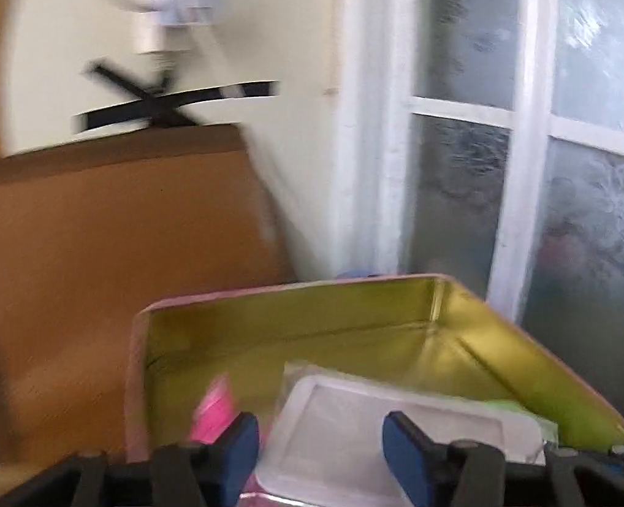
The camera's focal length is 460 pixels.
Query: What depth does the camera see pixel (x=46, y=484) at, in centimetres?
Result: 7.1 cm
Query: Pixel (x=63, y=118) and pixel (x=578, y=3): distance, in centimetres?
Result: 50.3 cm
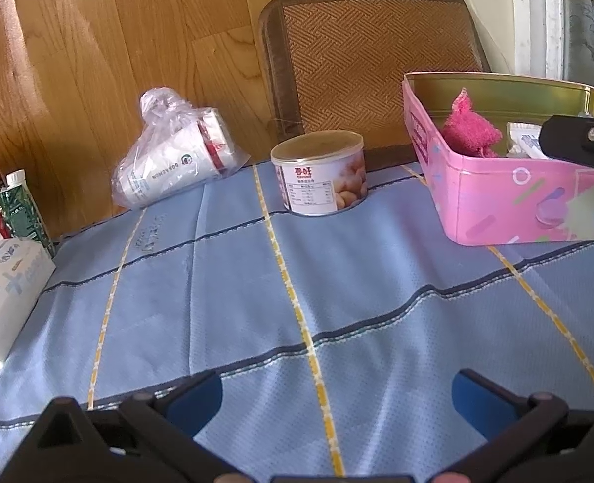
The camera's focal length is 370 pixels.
Query: What depth does the camera see pixel (x=160, y=264) at, in centimetres?
Result: 32.2 cm
Query: Pixel (x=160, y=264) and pixel (x=233, y=365): distance, in centimetres?
Result: 15.4 cm
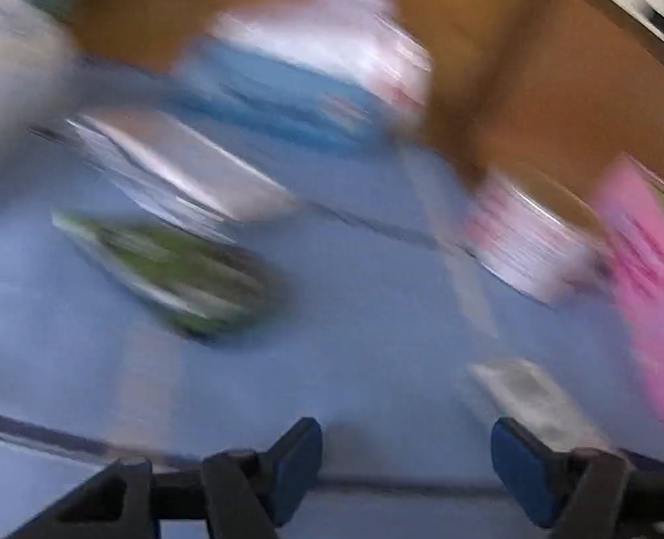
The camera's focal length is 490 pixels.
Query: What depth does the camera see pixel (x=342, y=467) at, in centimetres?
Result: 15.9 cm
Query: Pixel (x=531, y=1) and pixel (x=299, y=57): distance, in centimetres?
Result: 23.9 cm
